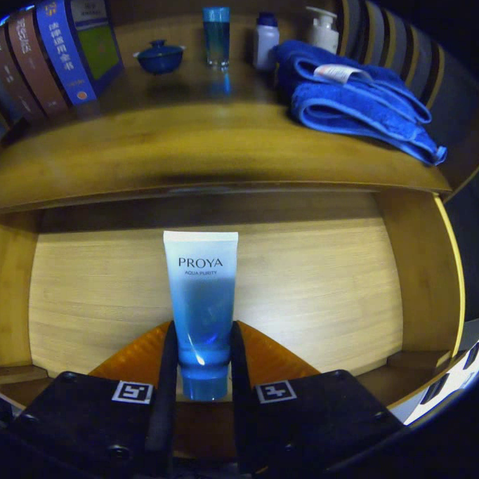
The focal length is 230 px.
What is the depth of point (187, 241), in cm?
11.2
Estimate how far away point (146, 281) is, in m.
0.228
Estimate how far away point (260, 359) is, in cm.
9.1
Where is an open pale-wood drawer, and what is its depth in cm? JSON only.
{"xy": [88, 289], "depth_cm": 22.5}
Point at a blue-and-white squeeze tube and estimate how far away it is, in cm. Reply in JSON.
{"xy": [201, 304], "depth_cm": 11.8}
